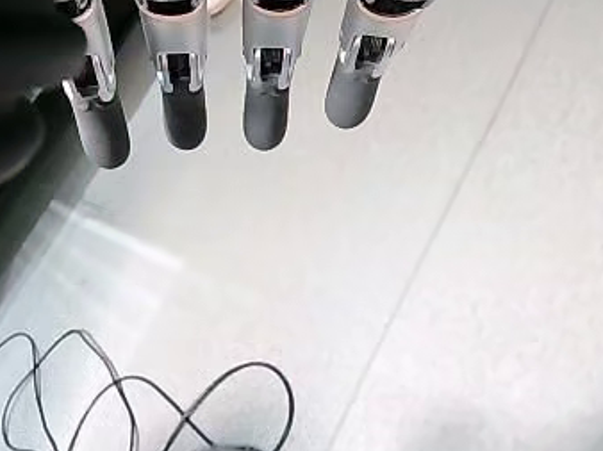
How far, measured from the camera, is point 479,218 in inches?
24.37

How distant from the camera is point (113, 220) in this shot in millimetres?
1190

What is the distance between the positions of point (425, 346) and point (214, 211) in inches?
18.17

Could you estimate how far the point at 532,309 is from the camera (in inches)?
21.85

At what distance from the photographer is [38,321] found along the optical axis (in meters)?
1.20

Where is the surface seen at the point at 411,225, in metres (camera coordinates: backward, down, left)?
(-0.656, 0.001, -0.120)

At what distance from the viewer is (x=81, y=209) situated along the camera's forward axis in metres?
1.34

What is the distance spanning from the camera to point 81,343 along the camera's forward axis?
103.3 centimetres

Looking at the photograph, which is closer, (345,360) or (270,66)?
(270,66)

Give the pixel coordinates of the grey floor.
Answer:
(541,237)

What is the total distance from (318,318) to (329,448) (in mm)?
153

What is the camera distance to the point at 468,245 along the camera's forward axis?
61.1cm

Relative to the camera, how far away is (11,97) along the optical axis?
0.06 meters

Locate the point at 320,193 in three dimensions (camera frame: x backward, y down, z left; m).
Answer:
(-0.771, -0.043, -0.023)

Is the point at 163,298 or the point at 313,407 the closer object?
the point at 313,407

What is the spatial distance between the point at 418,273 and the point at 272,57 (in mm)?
488

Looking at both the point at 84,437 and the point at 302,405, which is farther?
the point at 84,437

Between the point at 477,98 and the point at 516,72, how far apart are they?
0.05 m
